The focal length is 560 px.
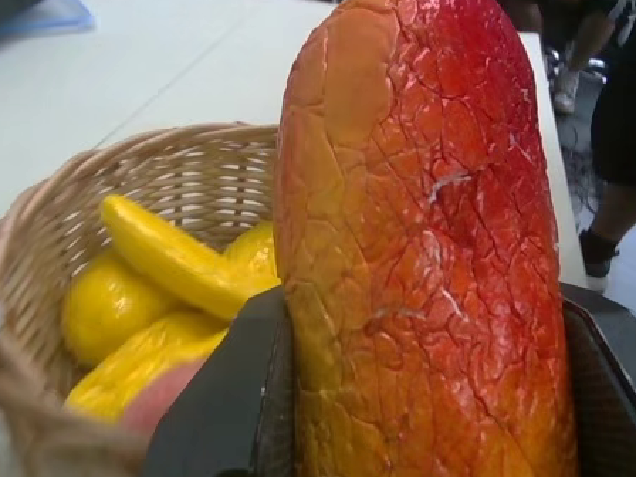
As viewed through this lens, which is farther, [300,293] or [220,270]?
[220,270]

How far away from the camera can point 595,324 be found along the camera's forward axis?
0.071 m

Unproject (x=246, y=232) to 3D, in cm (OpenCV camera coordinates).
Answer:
(-3.8, -0.3, 30.8)

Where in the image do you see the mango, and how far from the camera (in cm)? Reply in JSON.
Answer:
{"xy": [429, 297], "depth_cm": 6.8}

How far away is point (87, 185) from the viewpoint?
24.7cm

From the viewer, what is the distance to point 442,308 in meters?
0.068

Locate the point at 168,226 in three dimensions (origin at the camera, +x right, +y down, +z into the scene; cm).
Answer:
(-7.1, -0.6, 27.2)

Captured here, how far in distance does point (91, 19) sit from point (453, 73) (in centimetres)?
68.2

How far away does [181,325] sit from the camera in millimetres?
252

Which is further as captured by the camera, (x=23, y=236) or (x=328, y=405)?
(x=23, y=236)

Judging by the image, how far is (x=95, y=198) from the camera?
0.253 meters

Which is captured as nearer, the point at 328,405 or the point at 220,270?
the point at 328,405

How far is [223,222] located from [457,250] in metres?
0.247

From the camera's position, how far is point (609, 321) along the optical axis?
7.2cm

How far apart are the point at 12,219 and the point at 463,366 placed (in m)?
0.196

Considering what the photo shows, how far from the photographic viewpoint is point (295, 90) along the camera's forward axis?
0.088 meters

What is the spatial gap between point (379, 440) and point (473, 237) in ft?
0.092

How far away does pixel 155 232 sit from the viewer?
0.865 ft
